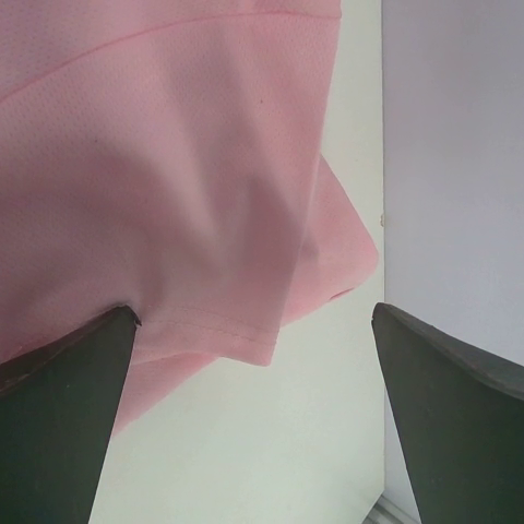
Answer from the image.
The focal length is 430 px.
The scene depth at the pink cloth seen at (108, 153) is 5 inches.
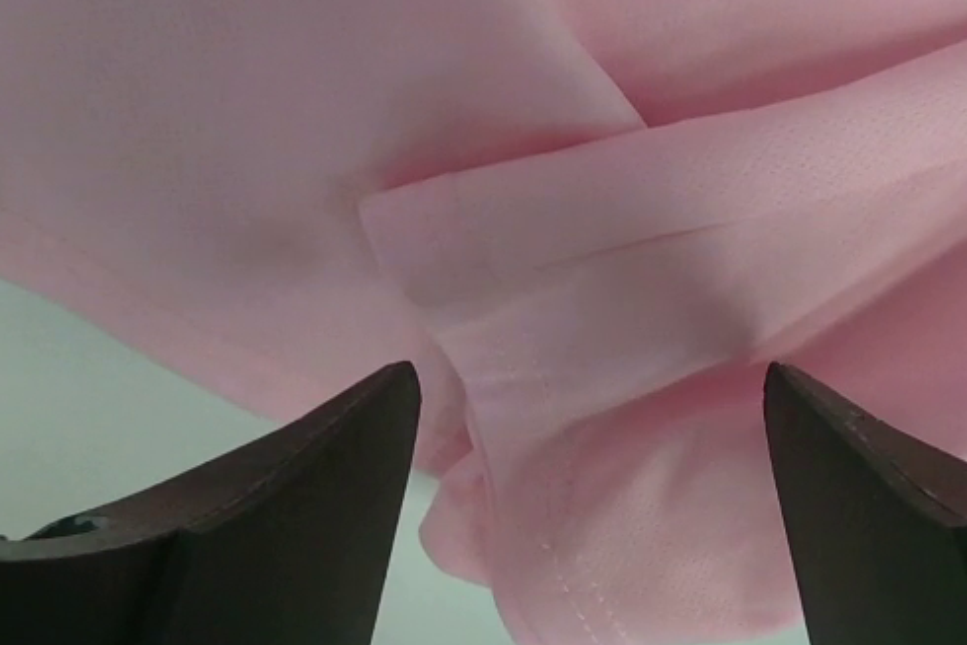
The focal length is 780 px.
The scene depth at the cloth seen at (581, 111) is 6 inches.
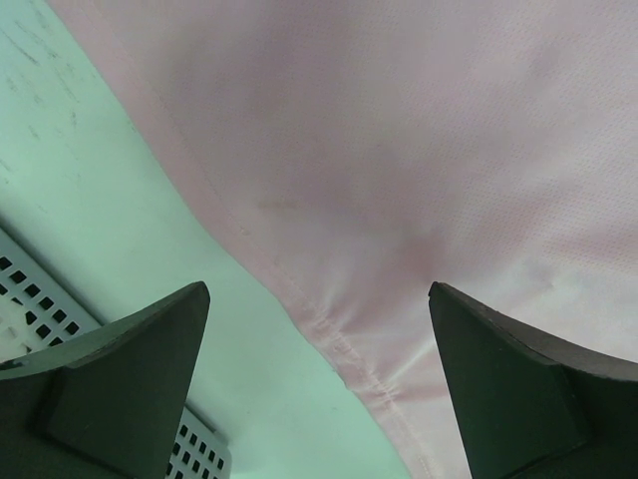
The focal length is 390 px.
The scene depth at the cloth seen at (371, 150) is 6 inches.
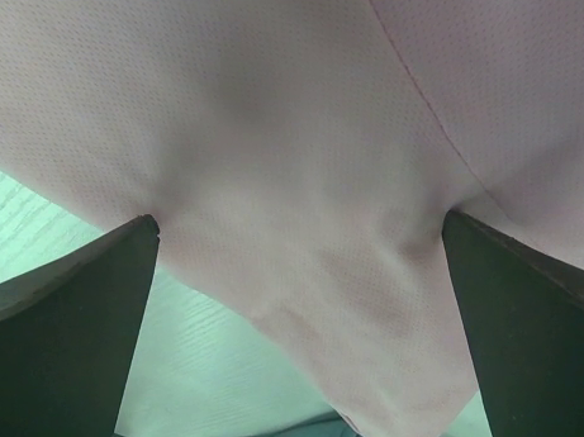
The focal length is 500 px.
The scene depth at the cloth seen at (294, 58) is 5 inches.
